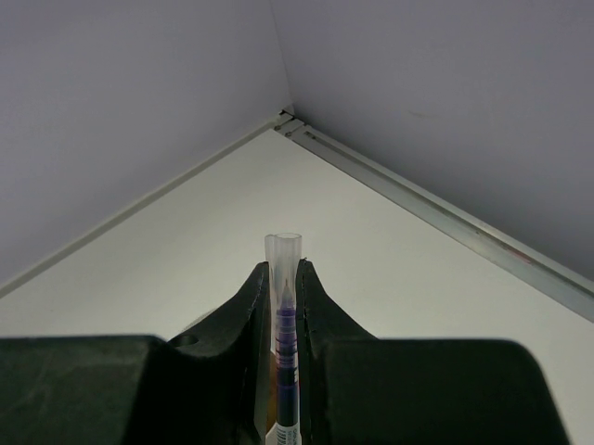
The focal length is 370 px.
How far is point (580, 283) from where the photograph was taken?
0.325m

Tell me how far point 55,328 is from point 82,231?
0.501ft

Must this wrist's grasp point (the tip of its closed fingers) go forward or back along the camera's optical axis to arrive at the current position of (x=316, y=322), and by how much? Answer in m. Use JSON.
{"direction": "back", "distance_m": 0.061}

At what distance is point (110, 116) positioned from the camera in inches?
17.90

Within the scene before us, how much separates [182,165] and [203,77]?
0.430 feet

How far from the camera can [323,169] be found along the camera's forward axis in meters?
0.485

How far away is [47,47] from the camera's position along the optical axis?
383mm

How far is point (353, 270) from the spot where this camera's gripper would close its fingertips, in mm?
234

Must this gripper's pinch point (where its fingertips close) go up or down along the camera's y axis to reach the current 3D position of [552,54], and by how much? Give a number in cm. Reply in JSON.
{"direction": "up", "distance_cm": 14.6}

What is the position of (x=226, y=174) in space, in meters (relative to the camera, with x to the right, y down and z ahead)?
(-0.101, -0.071, 0.517)

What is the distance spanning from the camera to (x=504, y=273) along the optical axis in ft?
1.111

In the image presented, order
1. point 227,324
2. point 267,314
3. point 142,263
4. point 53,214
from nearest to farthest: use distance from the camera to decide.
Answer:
point 227,324 < point 267,314 < point 142,263 < point 53,214

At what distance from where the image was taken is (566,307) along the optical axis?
0.309m

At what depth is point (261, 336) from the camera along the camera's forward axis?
0.097 meters

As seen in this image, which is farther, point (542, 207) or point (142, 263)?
point (142, 263)

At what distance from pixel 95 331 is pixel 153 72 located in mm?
316

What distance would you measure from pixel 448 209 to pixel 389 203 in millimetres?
67

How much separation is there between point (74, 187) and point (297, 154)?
29.6 centimetres

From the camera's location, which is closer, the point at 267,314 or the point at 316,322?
the point at 316,322

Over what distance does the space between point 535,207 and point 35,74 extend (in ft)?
1.753

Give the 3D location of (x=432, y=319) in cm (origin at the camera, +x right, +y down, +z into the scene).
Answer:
(11.8, 8.4, 32.4)

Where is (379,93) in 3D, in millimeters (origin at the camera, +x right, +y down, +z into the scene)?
(97, -159, 440)

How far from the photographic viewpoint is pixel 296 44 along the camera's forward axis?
0.511 m

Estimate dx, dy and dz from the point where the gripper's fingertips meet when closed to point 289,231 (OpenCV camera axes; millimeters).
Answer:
(-6, -12, 276)

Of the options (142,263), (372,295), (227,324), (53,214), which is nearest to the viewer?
(227,324)

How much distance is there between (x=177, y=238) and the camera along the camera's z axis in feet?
1.482
